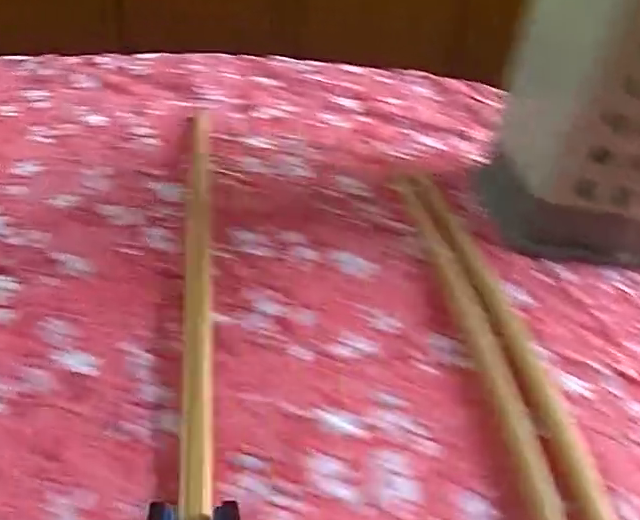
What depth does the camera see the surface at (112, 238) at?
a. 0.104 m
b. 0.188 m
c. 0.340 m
b
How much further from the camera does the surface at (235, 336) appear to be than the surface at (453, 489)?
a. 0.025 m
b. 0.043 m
a
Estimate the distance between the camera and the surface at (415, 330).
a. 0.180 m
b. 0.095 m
a
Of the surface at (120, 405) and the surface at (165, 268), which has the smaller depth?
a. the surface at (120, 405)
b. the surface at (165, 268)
a
